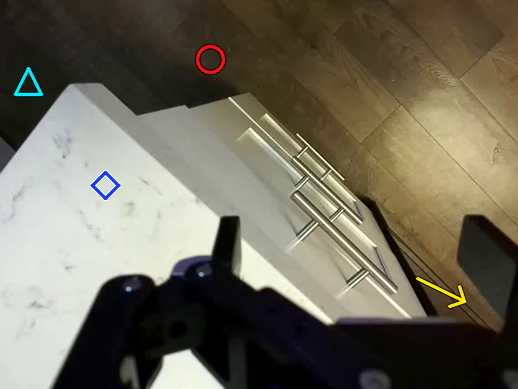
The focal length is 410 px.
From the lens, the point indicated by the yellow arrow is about 1.247m away.
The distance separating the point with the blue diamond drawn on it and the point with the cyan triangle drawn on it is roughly 1.111m.
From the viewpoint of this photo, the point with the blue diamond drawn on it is 0.274m away.
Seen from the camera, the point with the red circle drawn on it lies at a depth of 1.118m.
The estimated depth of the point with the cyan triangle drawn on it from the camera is 1.185m.
